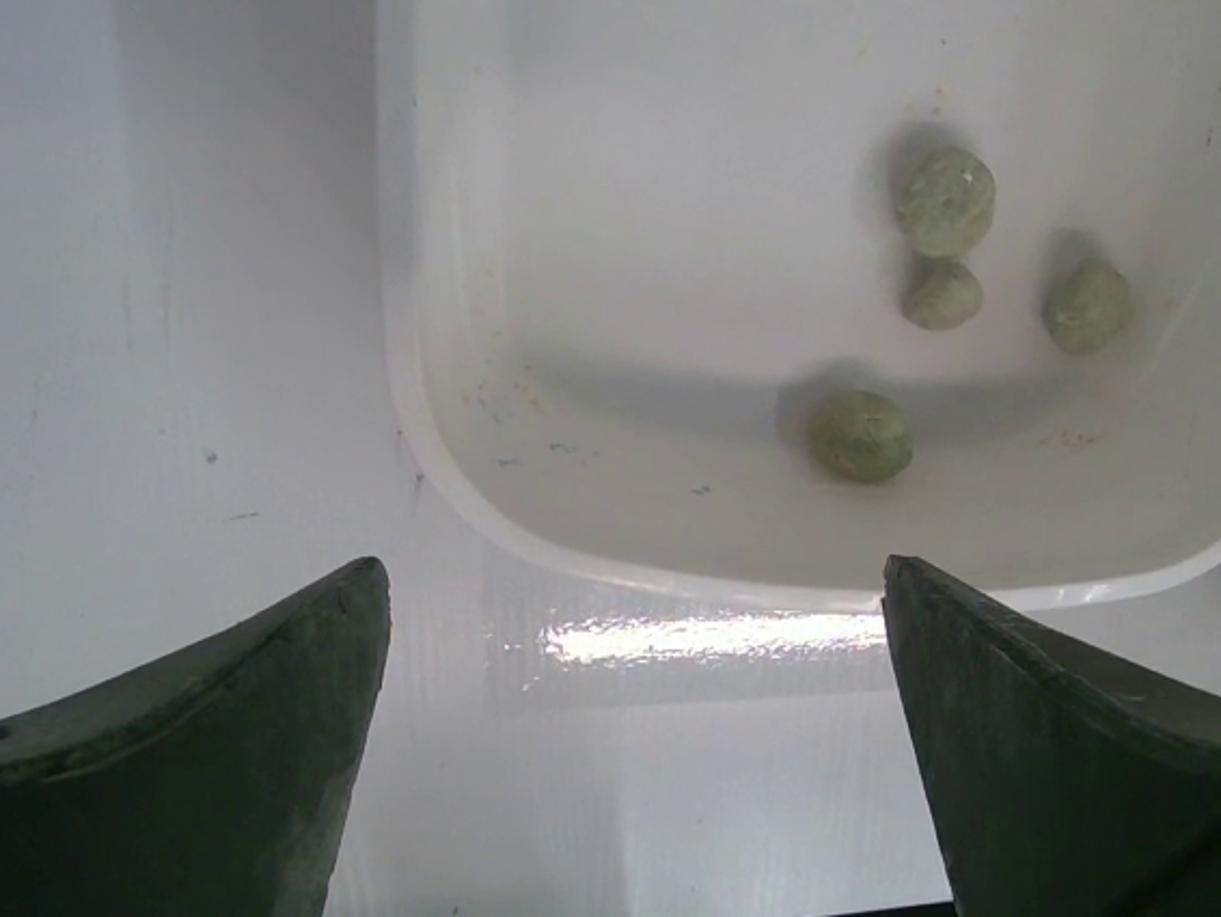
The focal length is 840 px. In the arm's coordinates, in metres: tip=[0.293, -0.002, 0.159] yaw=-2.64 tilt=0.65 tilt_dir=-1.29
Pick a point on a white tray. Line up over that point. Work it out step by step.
White tray: pixel (648, 154)
Where the gripper would land: (573, 430)
Offset right in the picture ≈ 0.027 m
Offset up in the picture ≈ 0.089 m
Picture right, in the arm's axes = (cos(yaw), sin(yaw)) = (cos(-2.64), sin(-2.64)) = (-0.877, -0.481)
Picture up, in the arm's axes = (-sin(yaw), cos(yaw)) = (0.481, -0.877)
Move = offset right × picture right + offset up × picture up = 0.027 × (-0.877, -0.481) + 0.089 × (0.481, -0.877) = (0.019, -0.091) m
Goal = tip + move = (0.293, -0.002) + (0.019, -0.091) = (0.312, -0.093) m
Length of the move = √(0.019² + (-0.091)²) = 0.093 m
Lined up already (within 0.02 m)? 0.093 ≥ 0.02, so no
